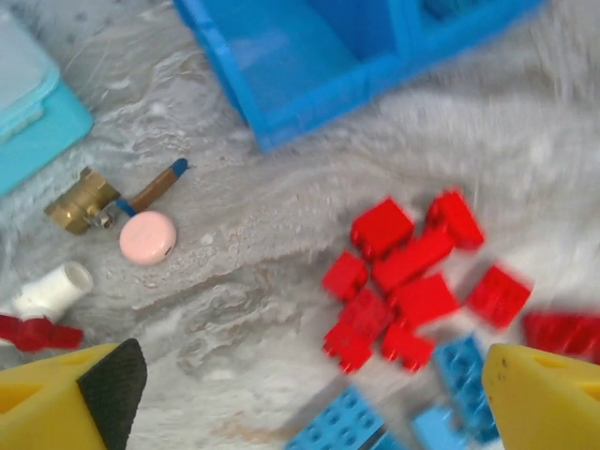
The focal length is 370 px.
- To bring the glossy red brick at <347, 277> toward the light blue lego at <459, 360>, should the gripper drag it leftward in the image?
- No
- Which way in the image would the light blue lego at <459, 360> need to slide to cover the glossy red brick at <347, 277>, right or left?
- Left
